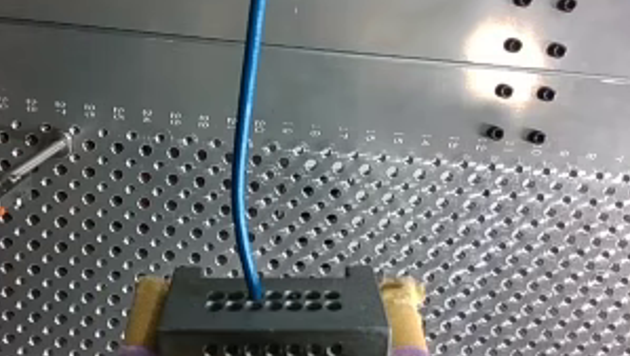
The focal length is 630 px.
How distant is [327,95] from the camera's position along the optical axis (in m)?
0.450

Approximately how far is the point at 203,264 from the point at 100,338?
4.09 inches

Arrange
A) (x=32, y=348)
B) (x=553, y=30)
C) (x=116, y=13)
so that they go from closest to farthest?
(x=116, y=13)
(x=553, y=30)
(x=32, y=348)

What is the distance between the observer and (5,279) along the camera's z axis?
1.524ft

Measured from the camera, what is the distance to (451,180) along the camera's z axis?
0.474 m

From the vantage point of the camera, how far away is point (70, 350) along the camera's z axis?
1.591 ft

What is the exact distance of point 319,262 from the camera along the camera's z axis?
48.3 centimetres

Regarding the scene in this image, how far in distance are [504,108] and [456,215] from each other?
0.084 meters

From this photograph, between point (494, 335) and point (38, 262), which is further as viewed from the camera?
point (494, 335)

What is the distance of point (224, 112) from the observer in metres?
0.447

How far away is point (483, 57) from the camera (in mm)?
451

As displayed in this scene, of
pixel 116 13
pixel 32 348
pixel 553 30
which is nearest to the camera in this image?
pixel 116 13

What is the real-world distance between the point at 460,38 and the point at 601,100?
11.1 cm

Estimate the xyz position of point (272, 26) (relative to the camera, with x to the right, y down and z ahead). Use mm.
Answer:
(-29, -103, 434)

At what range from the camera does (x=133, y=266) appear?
1.547ft

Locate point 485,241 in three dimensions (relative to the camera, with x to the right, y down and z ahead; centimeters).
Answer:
(12.8, 4.8, 48.9)

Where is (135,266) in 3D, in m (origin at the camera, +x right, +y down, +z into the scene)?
(-0.136, 0.067, 0.471)

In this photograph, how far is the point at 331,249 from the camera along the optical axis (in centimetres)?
48.0

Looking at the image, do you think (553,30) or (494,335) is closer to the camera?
(553,30)

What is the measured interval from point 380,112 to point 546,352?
240 millimetres

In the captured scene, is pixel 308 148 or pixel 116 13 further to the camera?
pixel 308 148

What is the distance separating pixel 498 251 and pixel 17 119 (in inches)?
14.36

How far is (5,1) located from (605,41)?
1.331 ft
